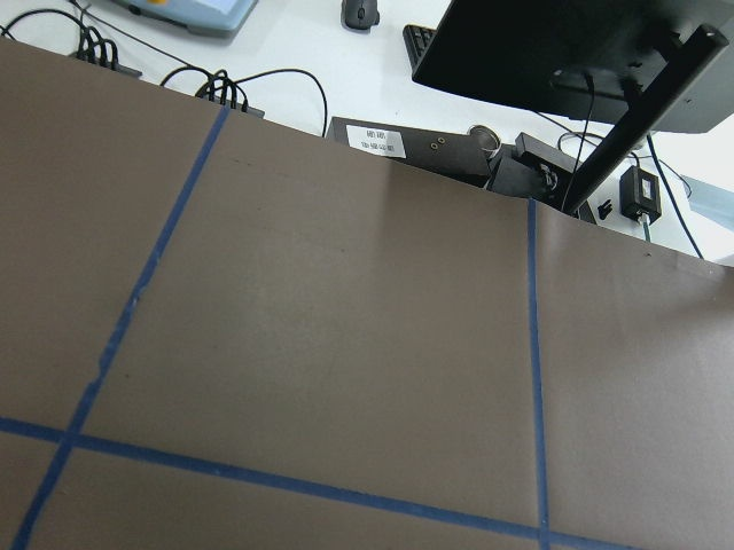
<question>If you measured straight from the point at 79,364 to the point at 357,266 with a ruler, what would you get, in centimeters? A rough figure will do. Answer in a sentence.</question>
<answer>From the point at 79,364 to the point at 357,266 it is 27 centimeters.</answer>
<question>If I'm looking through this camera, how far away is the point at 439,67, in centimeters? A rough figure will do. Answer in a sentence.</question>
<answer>The point at 439,67 appears at a camera distance of 68 centimeters.</answer>
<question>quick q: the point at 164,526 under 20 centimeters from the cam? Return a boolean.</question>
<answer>false</answer>
